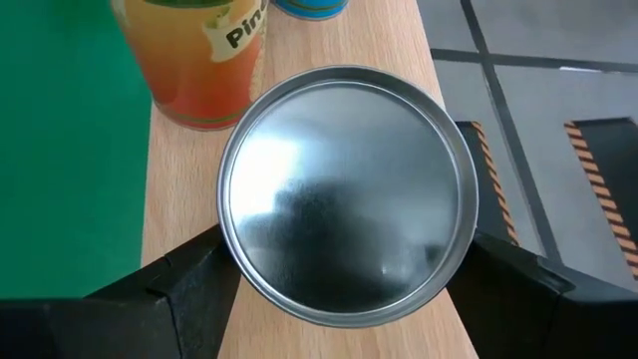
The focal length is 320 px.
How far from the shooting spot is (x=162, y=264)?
71mm

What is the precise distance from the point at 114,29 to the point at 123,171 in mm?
176

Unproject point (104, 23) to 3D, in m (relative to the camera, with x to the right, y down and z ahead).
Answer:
(-0.242, -0.175, 0.367)

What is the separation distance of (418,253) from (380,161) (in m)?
0.025

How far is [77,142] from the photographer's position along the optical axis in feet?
1.034

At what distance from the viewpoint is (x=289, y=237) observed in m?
0.079

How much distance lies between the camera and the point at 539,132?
1562 mm

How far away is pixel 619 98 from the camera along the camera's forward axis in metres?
1.759

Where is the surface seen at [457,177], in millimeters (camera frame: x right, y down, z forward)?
(37, 0, 84)

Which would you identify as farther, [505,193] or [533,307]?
[505,193]

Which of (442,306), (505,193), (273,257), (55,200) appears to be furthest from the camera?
(505,193)

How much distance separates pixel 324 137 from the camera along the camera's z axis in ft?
0.274

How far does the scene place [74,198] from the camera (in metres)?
0.297

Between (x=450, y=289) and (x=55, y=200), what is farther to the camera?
(x=55, y=200)

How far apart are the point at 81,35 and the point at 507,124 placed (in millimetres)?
1678

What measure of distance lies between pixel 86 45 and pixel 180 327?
0.405 metres

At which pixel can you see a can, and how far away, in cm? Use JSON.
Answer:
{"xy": [348, 194], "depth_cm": 8.3}

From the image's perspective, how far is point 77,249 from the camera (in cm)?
28.3
